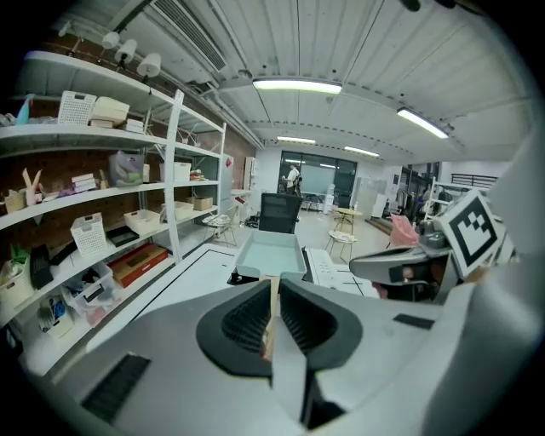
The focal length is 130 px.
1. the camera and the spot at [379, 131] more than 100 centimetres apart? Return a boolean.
true
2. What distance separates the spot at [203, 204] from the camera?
around 167.8 centimetres
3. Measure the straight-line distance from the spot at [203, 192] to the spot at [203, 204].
around 58.4 centimetres
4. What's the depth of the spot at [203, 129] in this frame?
around 166.0 centimetres
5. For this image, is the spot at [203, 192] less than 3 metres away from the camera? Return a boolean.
true
